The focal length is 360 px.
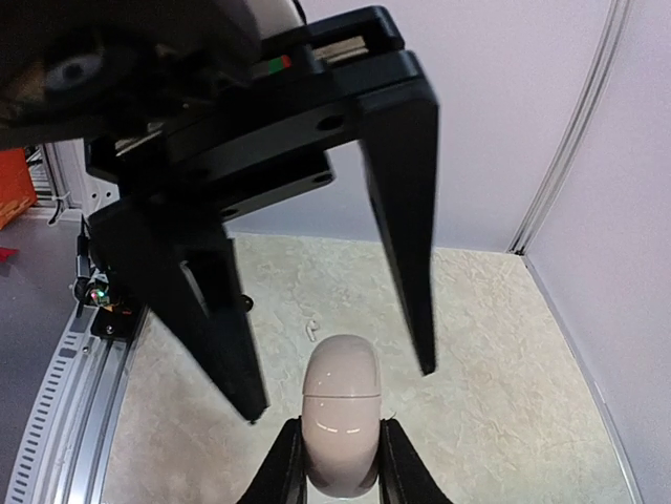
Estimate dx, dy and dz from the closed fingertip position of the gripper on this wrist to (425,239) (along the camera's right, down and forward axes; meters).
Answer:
(0.023, -0.056, 0.003)

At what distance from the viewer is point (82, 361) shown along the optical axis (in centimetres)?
38.3

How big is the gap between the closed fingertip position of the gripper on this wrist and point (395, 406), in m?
0.37

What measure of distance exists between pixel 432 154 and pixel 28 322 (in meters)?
0.60

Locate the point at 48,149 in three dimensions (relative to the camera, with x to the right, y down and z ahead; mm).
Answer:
(-559, -196, 518)

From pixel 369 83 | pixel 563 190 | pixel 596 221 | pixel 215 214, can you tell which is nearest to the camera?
pixel 369 83

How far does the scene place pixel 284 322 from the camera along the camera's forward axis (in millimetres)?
502

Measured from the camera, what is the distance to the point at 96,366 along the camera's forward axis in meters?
0.38

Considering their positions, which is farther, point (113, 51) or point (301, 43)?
point (301, 43)

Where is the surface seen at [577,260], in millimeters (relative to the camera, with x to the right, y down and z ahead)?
(466, 19, 587)

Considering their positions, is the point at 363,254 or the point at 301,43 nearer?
the point at 301,43

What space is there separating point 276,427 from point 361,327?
199 millimetres

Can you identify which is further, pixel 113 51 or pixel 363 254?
pixel 363 254

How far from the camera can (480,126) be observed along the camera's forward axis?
0.58 metres

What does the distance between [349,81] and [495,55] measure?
0.57 m

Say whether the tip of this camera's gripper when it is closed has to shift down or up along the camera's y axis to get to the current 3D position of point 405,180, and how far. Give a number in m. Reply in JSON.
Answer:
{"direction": "up", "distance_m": 0.070}

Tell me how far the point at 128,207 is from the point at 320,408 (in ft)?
0.25

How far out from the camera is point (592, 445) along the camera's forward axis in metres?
0.39

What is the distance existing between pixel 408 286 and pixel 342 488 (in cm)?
6.0

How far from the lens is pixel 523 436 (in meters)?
0.40

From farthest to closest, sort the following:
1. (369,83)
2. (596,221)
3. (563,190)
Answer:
(563,190) → (596,221) → (369,83)

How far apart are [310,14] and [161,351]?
0.52m

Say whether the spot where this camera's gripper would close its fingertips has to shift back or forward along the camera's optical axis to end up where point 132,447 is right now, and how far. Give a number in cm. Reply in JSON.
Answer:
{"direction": "forward", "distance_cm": 22.8}

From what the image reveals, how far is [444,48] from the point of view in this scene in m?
0.49

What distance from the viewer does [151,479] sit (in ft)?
0.98

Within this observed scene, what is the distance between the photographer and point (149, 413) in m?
0.36

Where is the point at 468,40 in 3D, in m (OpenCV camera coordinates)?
(0.212, -0.339, 0.482)
